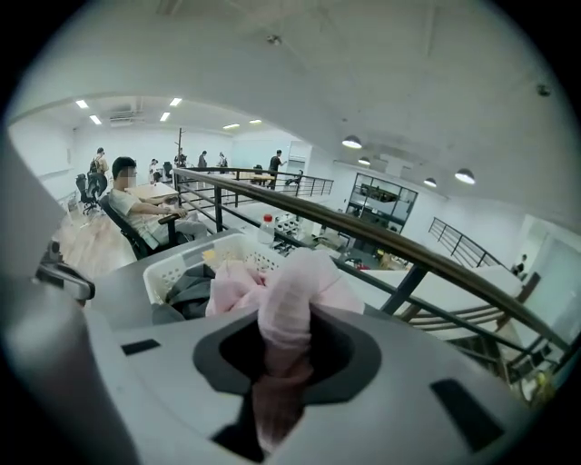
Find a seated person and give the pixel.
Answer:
(137, 213)

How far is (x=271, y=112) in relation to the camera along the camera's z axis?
2378 mm

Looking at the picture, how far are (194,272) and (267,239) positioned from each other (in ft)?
0.941

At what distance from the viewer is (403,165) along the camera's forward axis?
158.97 inches

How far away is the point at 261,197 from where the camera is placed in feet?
2.501

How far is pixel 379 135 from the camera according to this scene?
339.3cm

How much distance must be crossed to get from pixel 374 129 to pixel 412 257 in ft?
15.774

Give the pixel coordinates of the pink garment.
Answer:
(288, 327)

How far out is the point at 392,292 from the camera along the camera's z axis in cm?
51.5

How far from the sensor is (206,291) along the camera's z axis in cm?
25.5

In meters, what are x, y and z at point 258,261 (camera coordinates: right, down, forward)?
(-0.091, 0.069, 0.362)

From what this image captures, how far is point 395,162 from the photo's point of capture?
422.0cm

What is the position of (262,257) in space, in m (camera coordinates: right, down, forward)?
(-0.076, 0.056, 0.350)

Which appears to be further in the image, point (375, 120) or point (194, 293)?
point (375, 120)

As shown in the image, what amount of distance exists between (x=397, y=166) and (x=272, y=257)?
20.687ft

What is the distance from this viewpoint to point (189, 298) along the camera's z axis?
8.81 inches

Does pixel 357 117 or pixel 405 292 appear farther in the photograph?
pixel 357 117

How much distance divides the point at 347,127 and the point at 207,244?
16.980 feet

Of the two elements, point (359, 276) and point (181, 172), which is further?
point (181, 172)
